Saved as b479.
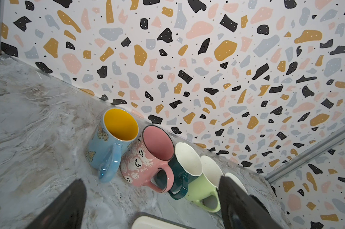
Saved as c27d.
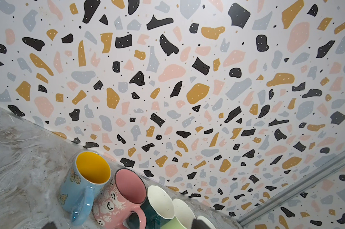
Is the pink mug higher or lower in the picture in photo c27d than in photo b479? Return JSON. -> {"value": "lower"}
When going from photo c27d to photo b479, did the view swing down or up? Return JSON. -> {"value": "down"}
